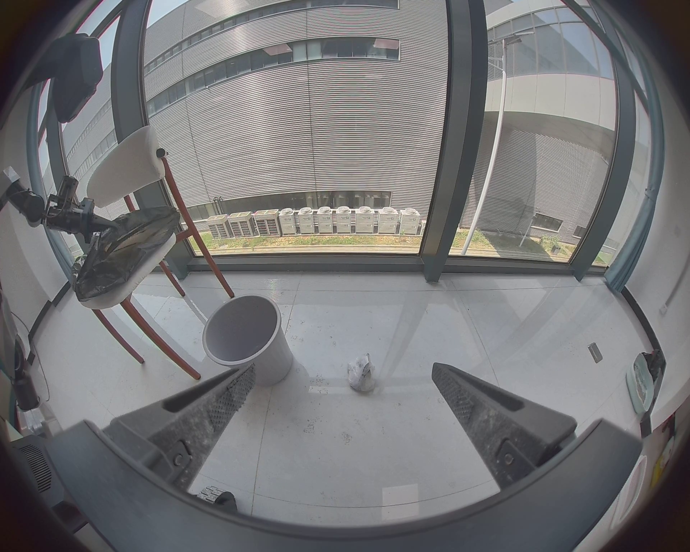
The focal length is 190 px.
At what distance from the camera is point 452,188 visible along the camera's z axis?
602 millimetres

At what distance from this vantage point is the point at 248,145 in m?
0.655

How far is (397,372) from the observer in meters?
0.571

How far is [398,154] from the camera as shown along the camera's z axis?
2.211ft

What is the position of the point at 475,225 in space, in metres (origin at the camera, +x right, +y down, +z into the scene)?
(0.703, -0.267, 0.843)

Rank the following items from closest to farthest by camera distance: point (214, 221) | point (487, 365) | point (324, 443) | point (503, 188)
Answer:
1. point (324, 443)
2. point (487, 365)
3. point (503, 188)
4. point (214, 221)

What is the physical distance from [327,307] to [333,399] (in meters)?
0.374

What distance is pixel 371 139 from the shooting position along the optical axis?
25.38 inches

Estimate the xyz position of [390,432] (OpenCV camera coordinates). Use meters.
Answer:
(0.139, 0.449, 0.431)

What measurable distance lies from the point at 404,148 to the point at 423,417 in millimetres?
972

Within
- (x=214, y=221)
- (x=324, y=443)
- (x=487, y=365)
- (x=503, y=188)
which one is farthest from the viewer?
(x=214, y=221)

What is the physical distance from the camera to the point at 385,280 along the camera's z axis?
3.013ft

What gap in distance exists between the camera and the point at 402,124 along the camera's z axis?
0.592 m

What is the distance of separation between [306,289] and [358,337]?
0.348 meters

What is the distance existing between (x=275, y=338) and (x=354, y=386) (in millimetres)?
288

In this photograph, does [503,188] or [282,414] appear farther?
[503,188]

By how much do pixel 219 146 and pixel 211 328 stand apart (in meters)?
0.782

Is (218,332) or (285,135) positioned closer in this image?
(218,332)

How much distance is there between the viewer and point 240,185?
2.543ft

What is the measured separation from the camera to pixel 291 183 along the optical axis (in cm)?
77.4

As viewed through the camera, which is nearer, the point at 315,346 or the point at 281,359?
the point at 281,359

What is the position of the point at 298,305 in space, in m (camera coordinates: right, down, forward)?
(-0.196, 0.128, 0.806)

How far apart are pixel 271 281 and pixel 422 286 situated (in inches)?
29.84
